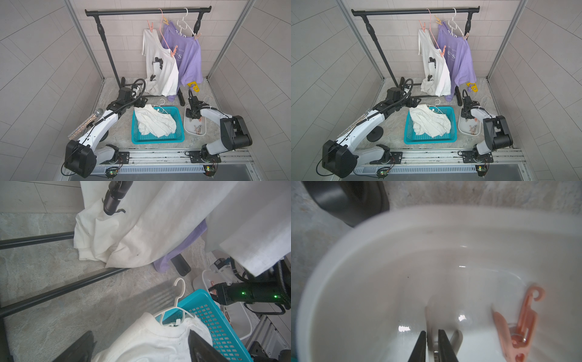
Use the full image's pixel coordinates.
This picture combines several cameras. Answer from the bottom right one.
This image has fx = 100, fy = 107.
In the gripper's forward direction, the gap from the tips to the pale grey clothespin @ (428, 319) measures 12 mm.
